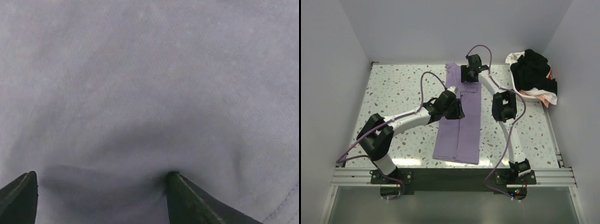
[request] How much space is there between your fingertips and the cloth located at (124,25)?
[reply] 6.5 centimeters.
